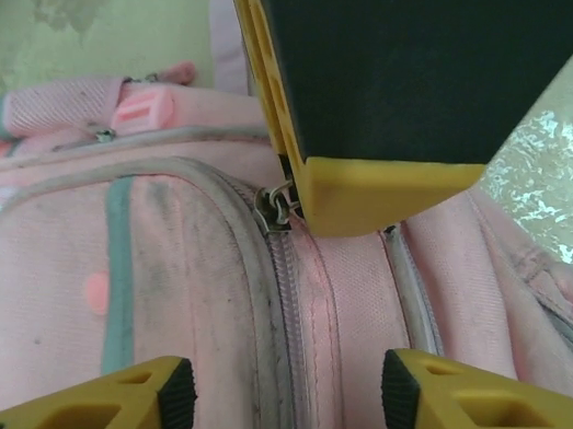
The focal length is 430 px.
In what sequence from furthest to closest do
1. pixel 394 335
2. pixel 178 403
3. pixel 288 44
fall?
pixel 394 335, pixel 178 403, pixel 288 44

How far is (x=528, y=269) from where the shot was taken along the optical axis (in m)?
0.15

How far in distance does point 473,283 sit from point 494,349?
0.066ft

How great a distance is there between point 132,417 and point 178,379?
0.02m

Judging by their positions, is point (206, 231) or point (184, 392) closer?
point (184, 392)

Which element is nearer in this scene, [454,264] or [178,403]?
[178,403]

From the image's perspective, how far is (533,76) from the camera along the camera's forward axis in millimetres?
65

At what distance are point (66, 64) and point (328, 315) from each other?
322mm

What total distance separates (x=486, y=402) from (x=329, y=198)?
4.3 cm

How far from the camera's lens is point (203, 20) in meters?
0.31

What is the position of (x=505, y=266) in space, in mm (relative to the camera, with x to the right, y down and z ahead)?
(74, 18, 145)

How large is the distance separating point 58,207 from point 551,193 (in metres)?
0.23

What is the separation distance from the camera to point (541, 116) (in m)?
0.22

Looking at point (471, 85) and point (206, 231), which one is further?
point (206, 231)

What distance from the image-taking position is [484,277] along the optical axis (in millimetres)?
136

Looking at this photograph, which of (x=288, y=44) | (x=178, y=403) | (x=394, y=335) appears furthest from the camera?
(x=394, y=335)

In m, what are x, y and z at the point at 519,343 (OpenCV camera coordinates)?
(0.073, 0.040, 0.134)

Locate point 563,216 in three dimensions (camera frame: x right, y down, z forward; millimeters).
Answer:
(132, 1, 205)

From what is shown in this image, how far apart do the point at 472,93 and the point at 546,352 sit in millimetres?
101

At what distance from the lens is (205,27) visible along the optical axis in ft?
1.00

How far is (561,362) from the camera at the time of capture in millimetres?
128

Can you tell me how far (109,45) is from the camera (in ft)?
1.08

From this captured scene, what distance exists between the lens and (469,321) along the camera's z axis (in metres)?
0.13
